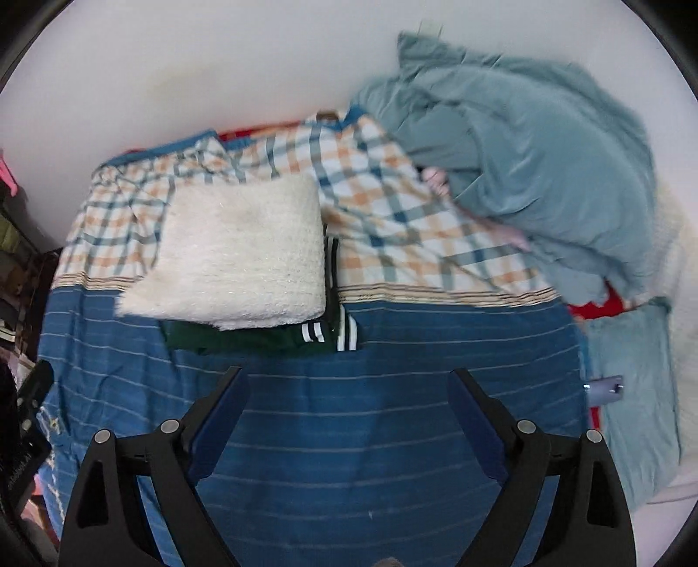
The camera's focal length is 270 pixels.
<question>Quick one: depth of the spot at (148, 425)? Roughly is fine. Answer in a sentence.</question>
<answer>The distance from the camera to the spot at (148, 425) is 0.37 m.</answer>
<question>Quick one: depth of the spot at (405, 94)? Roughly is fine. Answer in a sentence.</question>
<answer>The distance from the camera to the spot at (405, 94) is 0.67 m.</answer>
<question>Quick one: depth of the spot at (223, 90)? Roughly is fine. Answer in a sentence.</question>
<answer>The distance from the camera to the spot at (223, 90) is 0.54 m.</answer>
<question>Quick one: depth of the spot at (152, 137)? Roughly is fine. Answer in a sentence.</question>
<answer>The distance from the camera to the spot at (152, 137) is 0.59 m.</answer>
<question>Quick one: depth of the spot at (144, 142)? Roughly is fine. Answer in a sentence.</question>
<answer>The distance from the camera to the spot at (144, 142) is 0.59 m.</answer>
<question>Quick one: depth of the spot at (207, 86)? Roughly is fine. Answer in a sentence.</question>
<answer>The distance from the camera to the spot at (207, 86) is 0.51 m.</answer>
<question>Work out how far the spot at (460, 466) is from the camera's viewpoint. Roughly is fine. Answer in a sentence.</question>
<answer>The estimated depth of the spot at (460, 466) from the camera is 0.41 m.</answer>
